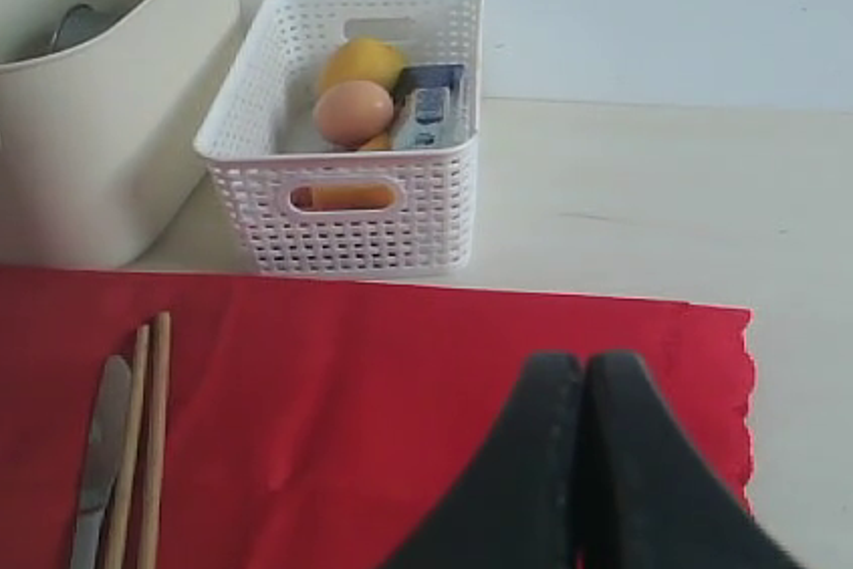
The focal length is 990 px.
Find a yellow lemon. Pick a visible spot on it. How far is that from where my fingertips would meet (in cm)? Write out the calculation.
Where the fingertips would meet: at (588, 427), depth ≈ 12.0 cm
Yellow lemon: at (363, 57), depth ≈ 66.5 cm
Forward = object depth - fingertip depth = 66.5 - 12.0 = 54.5 cm
Right of the fingertips ≈ -14.3 cm
Down from the fingertips ≈ -9.5 cm
Total distance = sqrt(forward^2 + right^2 + down^2) = sqrt(54.5^2 + (-14.3)^2 + (-9.5)^2) = 57.1 cm
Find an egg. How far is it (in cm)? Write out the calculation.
Location: (353, 111)
Opposite edges: (318, 132), (388, 90)
Apparent size = sqrt((388 - 318)^2 + (132 - 90)^2) = 82 px
Real size ≈ 5.1 cm
Depth = focal length * real size / apparent size = 990 * 5.1 / 82 = 61.6 cm
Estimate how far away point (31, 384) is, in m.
0.49
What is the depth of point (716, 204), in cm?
62.0
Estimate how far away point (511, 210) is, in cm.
61.6
